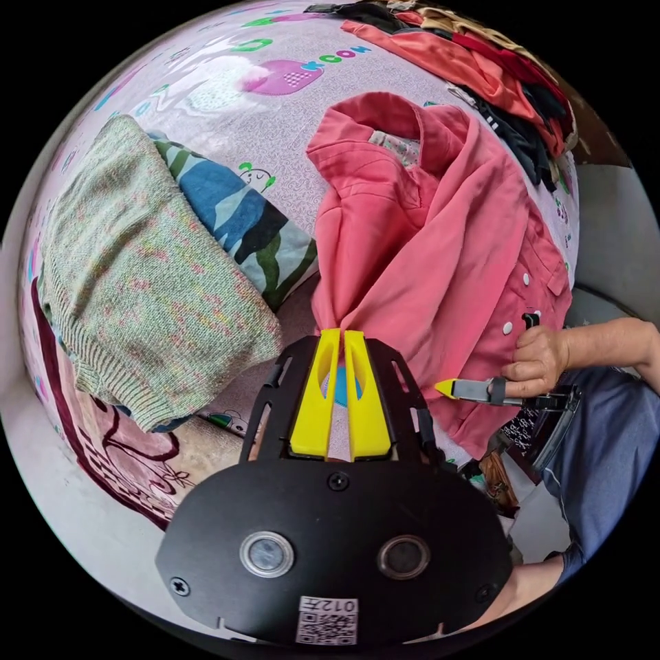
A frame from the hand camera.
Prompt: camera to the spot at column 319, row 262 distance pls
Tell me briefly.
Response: Roughly 17.6 cm from the viewpoint.

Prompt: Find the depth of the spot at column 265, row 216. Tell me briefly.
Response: I'd estimate 14.9 cm.

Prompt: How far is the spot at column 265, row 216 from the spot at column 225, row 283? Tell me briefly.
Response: approx 7.1 cm

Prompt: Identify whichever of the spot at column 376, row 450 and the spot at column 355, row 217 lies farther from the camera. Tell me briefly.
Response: The more distant is the spot at column 355, row 217.

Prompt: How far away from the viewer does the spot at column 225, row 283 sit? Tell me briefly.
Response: Roughly 14.2 cm from the viewpoint.

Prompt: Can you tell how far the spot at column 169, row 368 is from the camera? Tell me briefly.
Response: The camera is 15.2 cm from the spot at column 169, row 368.

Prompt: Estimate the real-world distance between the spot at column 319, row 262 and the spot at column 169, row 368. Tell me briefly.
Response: About 18.5 cm.

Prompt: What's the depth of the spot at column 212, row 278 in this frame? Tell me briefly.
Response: Somewhere near 13.8 cm.

